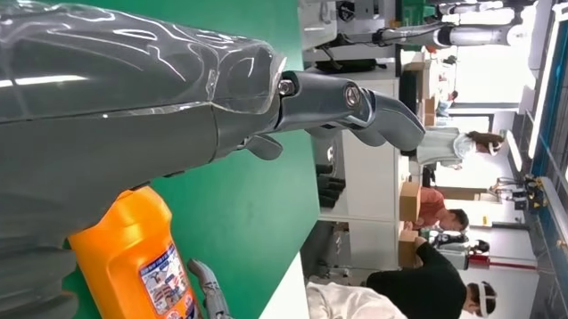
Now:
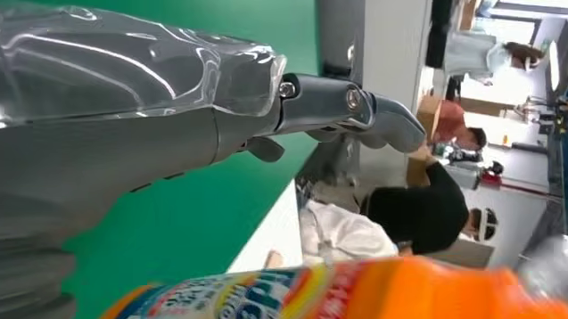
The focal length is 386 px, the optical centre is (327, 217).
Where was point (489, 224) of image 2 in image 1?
[488, 297]
